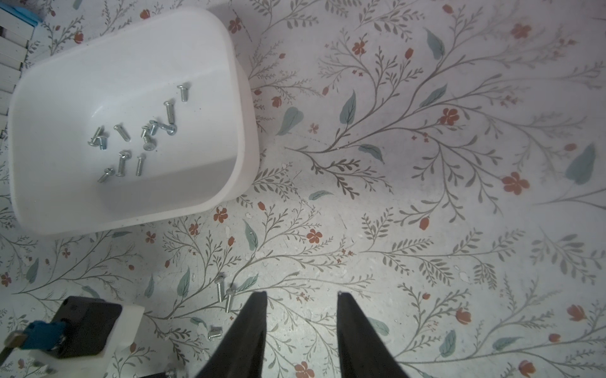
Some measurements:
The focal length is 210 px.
Report the horizontal and vertical correction that brings the gripper in line with the short screw located at <169, 105>. (Unit: mm) Roughly is fine. Spell it out.
left one hundred fifty-three millimetres / up fifty-five millimetres
